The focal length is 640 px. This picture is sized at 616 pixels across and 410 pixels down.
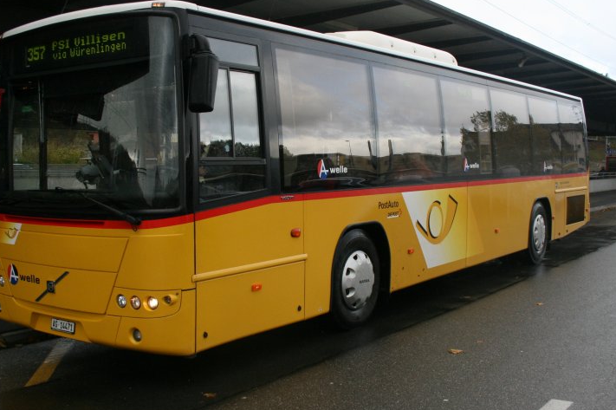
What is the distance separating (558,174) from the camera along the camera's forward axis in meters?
13.2

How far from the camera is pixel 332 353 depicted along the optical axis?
21.6 feet

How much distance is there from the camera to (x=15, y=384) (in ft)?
18.5

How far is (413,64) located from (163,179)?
4.67 metres

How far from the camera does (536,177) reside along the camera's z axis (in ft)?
39.5

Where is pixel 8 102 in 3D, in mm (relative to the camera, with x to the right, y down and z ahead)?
(-2720, -927, 5704)

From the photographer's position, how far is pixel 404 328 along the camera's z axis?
7.64 metres

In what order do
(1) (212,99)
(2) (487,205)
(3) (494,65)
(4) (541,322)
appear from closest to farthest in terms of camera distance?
(1) (212,99) → (4) (541,322) → (2) (487,205) → (3) (494,65)

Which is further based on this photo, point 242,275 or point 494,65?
point 494,65

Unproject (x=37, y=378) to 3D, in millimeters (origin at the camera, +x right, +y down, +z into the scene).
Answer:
(-2456, 1574, 5787)

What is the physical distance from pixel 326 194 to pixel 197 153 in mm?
1902

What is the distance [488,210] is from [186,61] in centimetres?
648

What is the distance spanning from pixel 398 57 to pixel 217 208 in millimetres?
3901

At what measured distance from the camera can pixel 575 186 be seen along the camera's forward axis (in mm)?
14257

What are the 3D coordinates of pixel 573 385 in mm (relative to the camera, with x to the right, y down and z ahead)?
(2234, 1519, 5594)

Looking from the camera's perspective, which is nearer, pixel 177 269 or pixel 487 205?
pixel 177 269

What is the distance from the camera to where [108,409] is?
5.05 m

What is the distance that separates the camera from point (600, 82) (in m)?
22.2

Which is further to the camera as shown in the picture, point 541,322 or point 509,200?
point 509,200

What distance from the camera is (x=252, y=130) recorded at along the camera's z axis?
579 centimetres

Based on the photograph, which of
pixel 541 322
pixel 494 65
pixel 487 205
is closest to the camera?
pixel 541 322

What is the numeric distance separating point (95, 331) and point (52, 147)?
1603 mm

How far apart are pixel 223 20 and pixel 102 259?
2.29 meters
